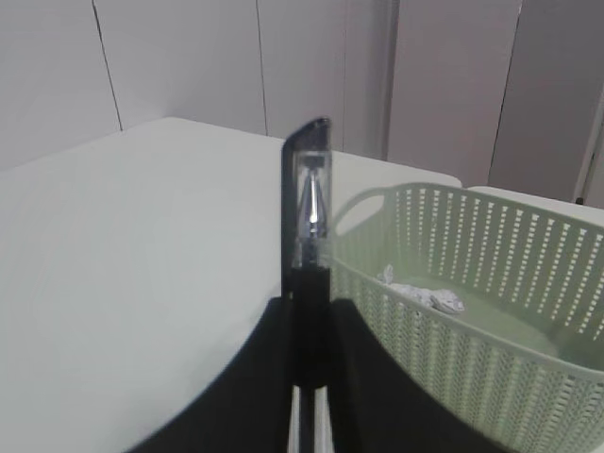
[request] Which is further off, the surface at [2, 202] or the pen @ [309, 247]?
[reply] My answer is the surface at [2, 202].
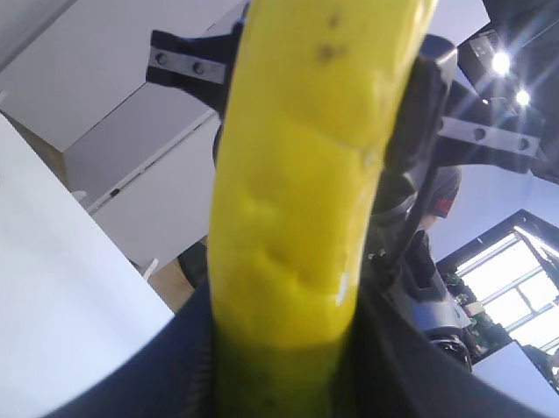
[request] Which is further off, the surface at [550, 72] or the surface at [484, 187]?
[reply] My answer is the surface at [484, 187].
